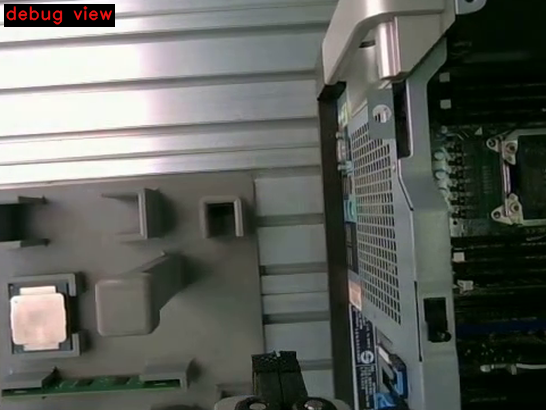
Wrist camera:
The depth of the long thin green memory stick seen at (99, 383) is 13.6 inches.
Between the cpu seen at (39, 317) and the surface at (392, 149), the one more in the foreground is the surface at (392, 149).
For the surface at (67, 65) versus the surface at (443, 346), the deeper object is the surface at (67, 65).
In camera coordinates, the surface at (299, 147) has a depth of 14.7 inches.
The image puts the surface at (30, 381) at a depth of 13.0 inches.
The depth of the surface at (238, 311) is 14.3 inches.
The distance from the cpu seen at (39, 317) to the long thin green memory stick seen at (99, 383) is 2.7 inches.
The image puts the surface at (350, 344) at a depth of 14.0 inches.
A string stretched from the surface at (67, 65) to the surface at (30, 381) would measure 10.0 inches.
